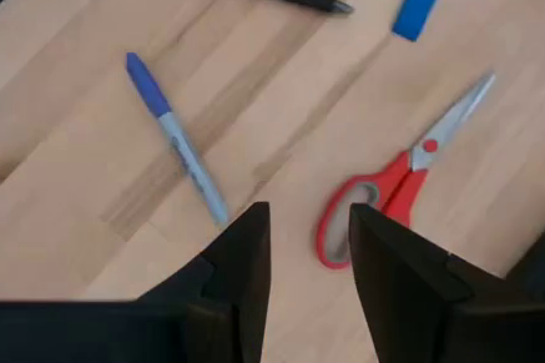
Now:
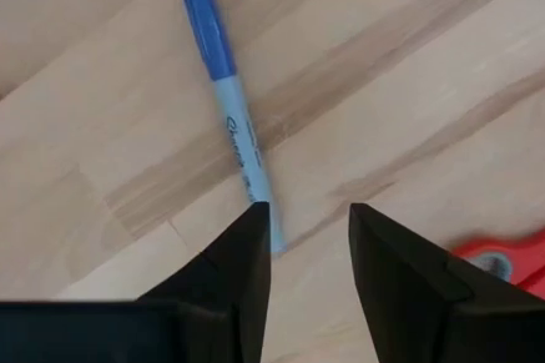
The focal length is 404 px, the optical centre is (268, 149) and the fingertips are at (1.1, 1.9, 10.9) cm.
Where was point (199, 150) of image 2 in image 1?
[157, 168]
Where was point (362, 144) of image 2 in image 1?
[263, 136]
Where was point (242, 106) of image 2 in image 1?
[179, 129]
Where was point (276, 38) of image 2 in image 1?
[191, 84]
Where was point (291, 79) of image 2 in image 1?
[206, 108]
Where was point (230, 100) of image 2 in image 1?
[170, 126]
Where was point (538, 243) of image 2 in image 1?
[389, 170]
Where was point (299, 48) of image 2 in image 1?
[207, 87]
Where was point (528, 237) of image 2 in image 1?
[382, 168]
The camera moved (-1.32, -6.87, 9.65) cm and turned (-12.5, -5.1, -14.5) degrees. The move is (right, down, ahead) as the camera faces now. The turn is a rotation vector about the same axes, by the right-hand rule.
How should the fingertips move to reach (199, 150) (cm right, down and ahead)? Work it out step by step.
In image 1: (157, 168)
Lens distortion: small
Without the rotation = (157, 168) rotated by (12.5, 5.1, 14.5) degrees = (203, 56)
Shift in y = 56 − 150 = -94 px
Pixels from centre = 56 − 149 = -93 px
Depth = (focal length × move down − pixels from centre × move ahead) ÷ shift = (404 × (-6.87) − (-93) × 9.65) ÷ (-94) = (-2775.48 − (-897.45)) ÷ (-94) = -1878.03 ÷ (-94) = 20.0 cm
Right of the camera = (x − centre x) × depth ÷ focal length = (199 − 268) × 20.0 ÷ 404 = -3.4 cm
Down from the camera = (y − centre y) × depth ÷ focal length = (150 − 149) × 20.0 ÷ 404 = 0.0 cm
Offset = (right, down, depth) − fingertips = (-3.4, 0.0, 20.0) − (1.1, 1.9, 10.9) = (-4.5, -1.9, 9.1) cm
Would the fingertips close on that exact spot? no
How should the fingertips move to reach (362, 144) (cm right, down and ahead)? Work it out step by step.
In image 1: (263, 136)
Lens distortion: small
Without the rotation = (263, 136) rotated by (12.5, 5.1, 14.5) degrees = (314, 50)
Shift in y = 50 − 144 = -94 px
Pixels from centre = 50 − 149 = -99 px
Depth = (focal length × move down − pixels from centre × move ahead) ÷ shift = (404 × (-6.87) − (-99) × 9.65) ÷ (-94) = (-2775.48 − (-955.35)) ÷ (-94) = -1820.13 ÷ (-94) = 19.4 cm
Right of the camera = (x − centre x) × depth ÷ focal length = (362 − 268) × 19.4 ÷ 404 = 4.5 cm
Down from the camera = (y − centre y) × depth ÷ focal length = (144 − 149) × 19.4 ÷ 404 = -0.2 cm
Offset = (right, down, depth) − fingertips = (4.5, -0.2, 19.4) − (1.1, 1.9, 10.9) = (3.4, -2.1, 8.5) cm
Would the fingertips close on that exact spot? no
